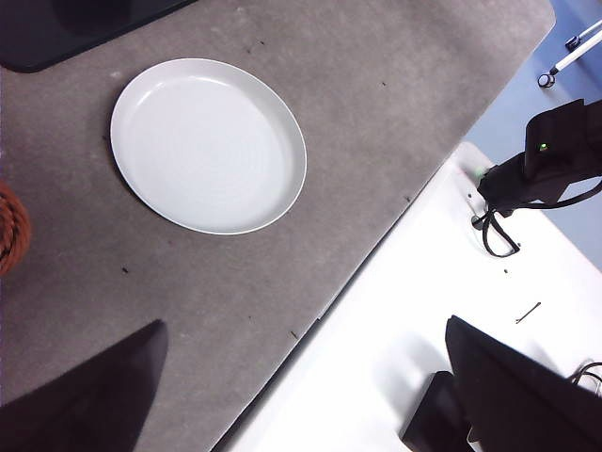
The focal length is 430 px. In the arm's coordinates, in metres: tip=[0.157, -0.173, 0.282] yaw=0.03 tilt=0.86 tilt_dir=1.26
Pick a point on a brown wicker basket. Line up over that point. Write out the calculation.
Brown wicker basket: at (15, 226)
Where the gripper would land: (193, 393)
Gap right in the image ≈ -0.132 m
Gap up in the image ≈ 0.095 m
Image right, in the arm's axes = (cos(yaw), sin(yaw)) = (cos(0.03), sin(0.03)) = (1.000, 0.030)
Image up, in the arm's axes = (-sin(yaw), cos(yaw)) = (-0.030, 1.000)
Move = gap right * image right + gap up * image up = -0.132 * (1.000, 0.030) + 0.095 * (-0.030, 1.000) = (-0.135, 0.091) m
New position = tip + move = (0.157, -0.173) + (-0.135, 0.091) = (0.022, -0.082) m
Length of the move = sqrt((-0.135)^2 + 0.091^2) = 0.163 m
Lined up before the move (within 0.02 m)? 0.163 >= 0.02, so no
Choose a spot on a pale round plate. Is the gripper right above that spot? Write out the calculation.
Pale round plate: at (208, 143)
Where the gripper would land: (193, 393)
Gap right in the image ≈ -0.011 m (measured parallel to the ground, though from here the point appears right of the landing spot)
Gap up in the image ≈ 0.228 m
Image right, in the arm's axes = (cos(yaw), sin(yaw)) = (cos(0.03), sin(0.03)) = (1.000, 0.030)
Image up, in the arm's axes = (-sin(yaw), cos(yaw)) = (-0.030, 1.000)
Move = gap right * image right + gap up * image up = -0.011 * (1.000, 0.030) + 0.228 * (-0.030, 1.000) = (-0.018, 0.228) m
New position = tip + move = (0.157, -0.173) + (-0.018, 0.228) = (0.139, 0.055) m
Length of the move = sqrt((-0.018)^2 + 0.228^2) = 0.229 m
Lined up (within 0.02 m)? 0.229 >= 0.02, so no
